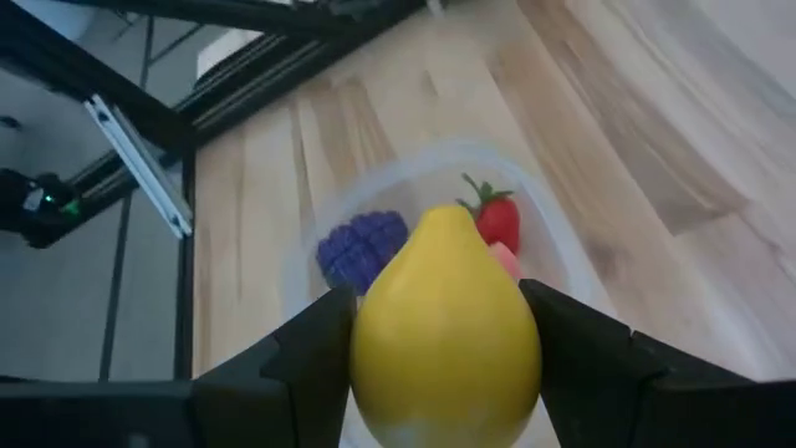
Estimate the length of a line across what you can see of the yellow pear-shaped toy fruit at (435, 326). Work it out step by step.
Real span ~ 4.0 cm
Edges: (353, 326), (536, 326)
Span in the image = 536 - 353 = 183 px
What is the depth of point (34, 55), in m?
0.327
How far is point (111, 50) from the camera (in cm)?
276.3
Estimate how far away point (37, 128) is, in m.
2.752
